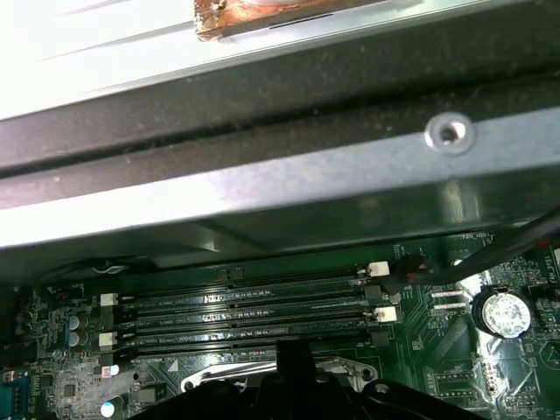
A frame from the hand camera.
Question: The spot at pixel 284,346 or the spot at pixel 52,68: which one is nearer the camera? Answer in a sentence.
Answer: The spot at pixel 284,346 is nearer.

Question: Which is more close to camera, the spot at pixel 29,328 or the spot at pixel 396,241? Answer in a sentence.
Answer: That's the spot at pixel 396,241.

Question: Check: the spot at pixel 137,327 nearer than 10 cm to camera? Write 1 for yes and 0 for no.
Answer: 0

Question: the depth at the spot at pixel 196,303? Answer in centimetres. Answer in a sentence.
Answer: I'd say 19.3 cm.

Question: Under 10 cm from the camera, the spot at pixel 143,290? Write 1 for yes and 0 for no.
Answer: 0

